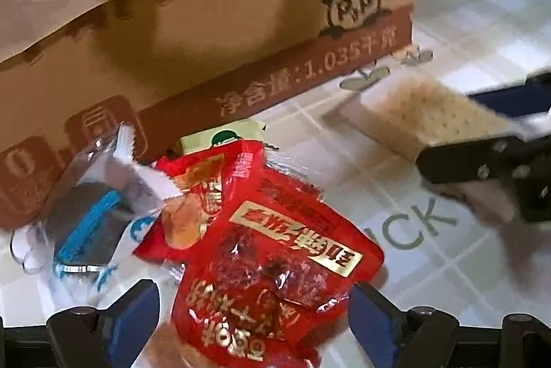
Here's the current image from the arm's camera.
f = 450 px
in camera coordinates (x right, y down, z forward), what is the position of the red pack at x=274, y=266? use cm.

(0.8, 3.1, 16.6)

